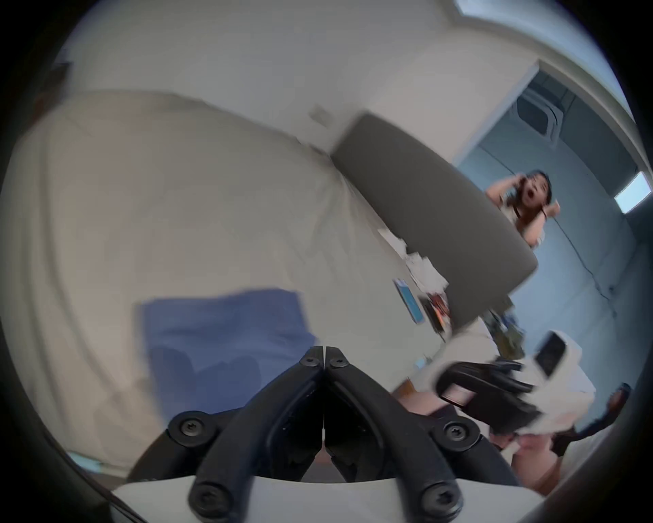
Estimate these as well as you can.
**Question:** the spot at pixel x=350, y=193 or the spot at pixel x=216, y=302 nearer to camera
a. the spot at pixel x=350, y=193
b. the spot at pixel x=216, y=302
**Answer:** b. the spot at pixel x=216, y=302

